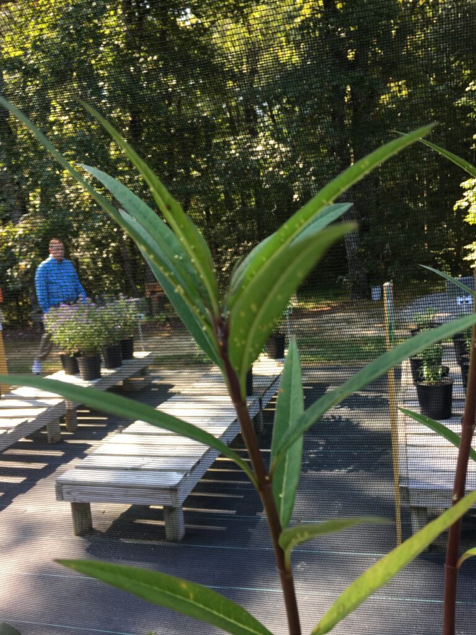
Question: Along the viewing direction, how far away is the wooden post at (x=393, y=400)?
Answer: 5.02 metres

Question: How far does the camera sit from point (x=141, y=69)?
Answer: 4.68 metres

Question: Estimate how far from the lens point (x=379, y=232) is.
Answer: 4.62 metres

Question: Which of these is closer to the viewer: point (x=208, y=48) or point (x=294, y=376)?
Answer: point (x=294, y=376)

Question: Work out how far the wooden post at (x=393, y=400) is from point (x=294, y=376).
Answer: 2.47 metres

